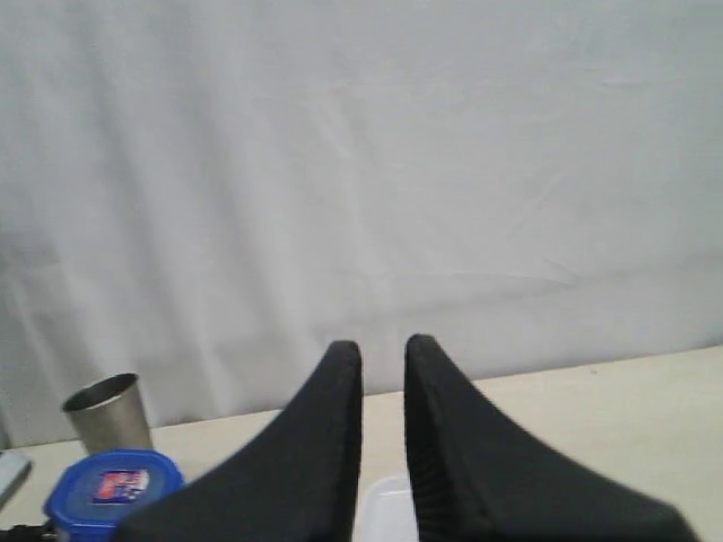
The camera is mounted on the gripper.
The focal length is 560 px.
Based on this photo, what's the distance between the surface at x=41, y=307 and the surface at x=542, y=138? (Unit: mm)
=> 783 mm
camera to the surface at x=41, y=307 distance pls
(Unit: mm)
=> 878 mm
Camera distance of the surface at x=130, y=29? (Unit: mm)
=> 717 mm
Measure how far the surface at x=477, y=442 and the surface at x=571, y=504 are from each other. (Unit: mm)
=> 18 mm
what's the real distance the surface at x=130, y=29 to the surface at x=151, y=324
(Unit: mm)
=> 425 mm
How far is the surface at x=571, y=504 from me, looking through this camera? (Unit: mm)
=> 56 mm
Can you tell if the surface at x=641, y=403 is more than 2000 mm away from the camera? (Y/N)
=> N
